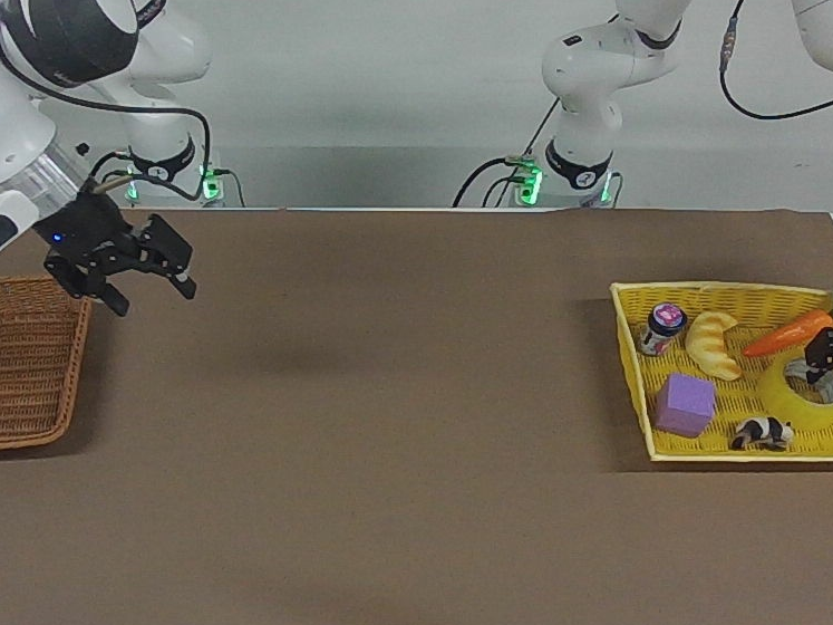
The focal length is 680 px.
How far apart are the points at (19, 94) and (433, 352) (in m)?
0.676
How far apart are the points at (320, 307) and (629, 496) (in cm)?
53.6
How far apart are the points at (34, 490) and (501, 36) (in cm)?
141.8
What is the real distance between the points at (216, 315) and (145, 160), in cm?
37.9
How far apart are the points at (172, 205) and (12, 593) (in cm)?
76.9
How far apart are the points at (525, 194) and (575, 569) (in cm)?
80.7
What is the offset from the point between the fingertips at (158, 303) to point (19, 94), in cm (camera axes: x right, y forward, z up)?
-6.2, -18.9, 16.6
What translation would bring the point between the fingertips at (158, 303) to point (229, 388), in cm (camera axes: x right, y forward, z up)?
3.0, 25.8, -11.6
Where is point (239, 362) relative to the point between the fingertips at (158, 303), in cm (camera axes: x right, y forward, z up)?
4.0, 28.8, -7.7
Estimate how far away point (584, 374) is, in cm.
104.5
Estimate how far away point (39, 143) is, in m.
0.586
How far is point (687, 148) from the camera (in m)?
1.940
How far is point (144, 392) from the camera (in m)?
1.016
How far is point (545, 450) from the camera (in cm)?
96.9
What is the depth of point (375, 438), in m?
0.976
